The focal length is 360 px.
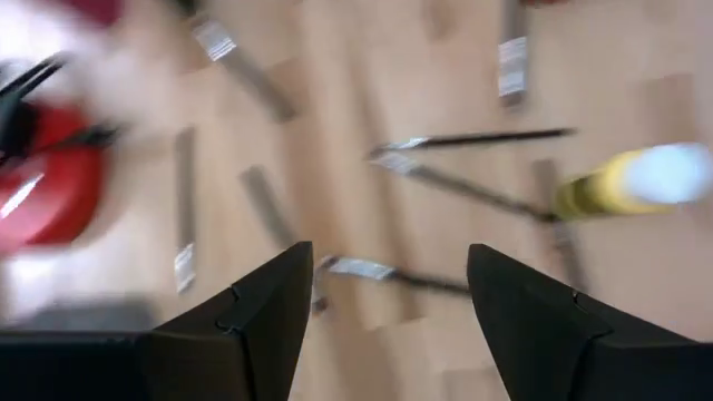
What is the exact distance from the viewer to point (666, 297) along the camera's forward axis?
24.0 centimetres

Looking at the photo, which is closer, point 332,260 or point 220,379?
point 220,379

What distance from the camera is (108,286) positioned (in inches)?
12.63

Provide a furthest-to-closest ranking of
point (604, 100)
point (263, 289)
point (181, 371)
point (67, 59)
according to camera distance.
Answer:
point (67, 59) → point (604, 100) → point (263, 289) → point (181, 371)

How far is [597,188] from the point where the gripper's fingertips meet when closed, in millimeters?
153

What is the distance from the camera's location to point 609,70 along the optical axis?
0.262m

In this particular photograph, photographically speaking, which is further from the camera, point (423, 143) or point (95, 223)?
point (95, 223)

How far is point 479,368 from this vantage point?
257mm

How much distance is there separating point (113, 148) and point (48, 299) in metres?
0.151

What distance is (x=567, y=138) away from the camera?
262 mm

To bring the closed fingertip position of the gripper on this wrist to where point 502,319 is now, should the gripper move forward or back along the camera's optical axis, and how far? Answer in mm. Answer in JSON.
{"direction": "back", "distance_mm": 25}

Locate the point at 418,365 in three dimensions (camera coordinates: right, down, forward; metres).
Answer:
(0.044, 0.120, 0.265)

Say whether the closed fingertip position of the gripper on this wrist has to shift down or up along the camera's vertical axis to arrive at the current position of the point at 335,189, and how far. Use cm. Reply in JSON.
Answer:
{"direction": "up", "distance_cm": 3.0}

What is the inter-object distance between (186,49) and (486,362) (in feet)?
1.200

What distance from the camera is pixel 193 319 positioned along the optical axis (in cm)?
6.4

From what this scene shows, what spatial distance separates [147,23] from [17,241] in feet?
0.748

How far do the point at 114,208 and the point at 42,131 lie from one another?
0.088 meters

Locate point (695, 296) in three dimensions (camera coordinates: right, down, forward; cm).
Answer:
(22.4, 6.2, 23.7)

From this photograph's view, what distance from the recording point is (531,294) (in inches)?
2.85

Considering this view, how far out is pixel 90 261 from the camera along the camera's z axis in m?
0.327

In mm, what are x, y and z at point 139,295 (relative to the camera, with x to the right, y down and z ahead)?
(-192, 81, 314)

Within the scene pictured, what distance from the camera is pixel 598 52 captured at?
0.866 feet

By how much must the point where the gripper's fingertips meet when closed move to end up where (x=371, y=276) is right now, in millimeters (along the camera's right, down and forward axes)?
(0, 37, 168)

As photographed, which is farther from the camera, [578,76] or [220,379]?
[578,76]

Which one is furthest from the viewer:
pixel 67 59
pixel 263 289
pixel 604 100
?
pixel 67 59

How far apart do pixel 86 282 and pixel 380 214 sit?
27.6 cm

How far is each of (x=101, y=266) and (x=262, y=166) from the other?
0.177m
